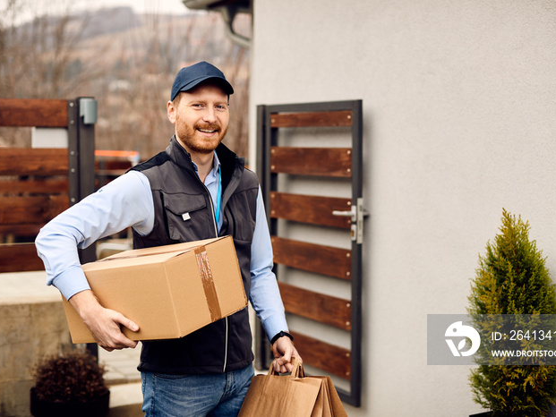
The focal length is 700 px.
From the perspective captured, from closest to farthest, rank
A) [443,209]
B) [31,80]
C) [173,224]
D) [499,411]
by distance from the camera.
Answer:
[173,224]
[499,411]
[443,209]
[31,80]

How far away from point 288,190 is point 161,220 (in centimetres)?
321

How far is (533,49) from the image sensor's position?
3.32 metres

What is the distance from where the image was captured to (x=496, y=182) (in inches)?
140

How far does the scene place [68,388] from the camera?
13.1ft

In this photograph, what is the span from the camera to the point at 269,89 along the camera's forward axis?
17.7 ft

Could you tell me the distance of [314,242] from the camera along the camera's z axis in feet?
16.4

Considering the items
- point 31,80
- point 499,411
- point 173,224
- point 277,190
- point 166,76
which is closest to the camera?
point 173,224

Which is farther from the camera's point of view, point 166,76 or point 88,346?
point 166,76

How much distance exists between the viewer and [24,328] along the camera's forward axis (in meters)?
4.32

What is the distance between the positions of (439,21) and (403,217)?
1.15m

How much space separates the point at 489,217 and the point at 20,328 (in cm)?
286

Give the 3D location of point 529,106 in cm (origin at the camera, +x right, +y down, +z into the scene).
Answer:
(121, -49, 335)

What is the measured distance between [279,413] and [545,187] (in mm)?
1869

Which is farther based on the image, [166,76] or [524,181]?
[166,76]

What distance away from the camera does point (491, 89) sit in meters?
3.57

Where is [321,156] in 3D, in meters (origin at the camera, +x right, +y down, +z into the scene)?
(0.30, -0.36, 4.73)

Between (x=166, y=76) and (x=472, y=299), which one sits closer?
(x=472, y=299)

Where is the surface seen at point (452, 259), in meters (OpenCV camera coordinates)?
(0.97, 0.28, 3.85)

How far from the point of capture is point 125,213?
1.99 metres

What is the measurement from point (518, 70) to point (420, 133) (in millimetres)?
775

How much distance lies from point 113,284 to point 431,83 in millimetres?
2643

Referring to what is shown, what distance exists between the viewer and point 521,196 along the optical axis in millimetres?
3401
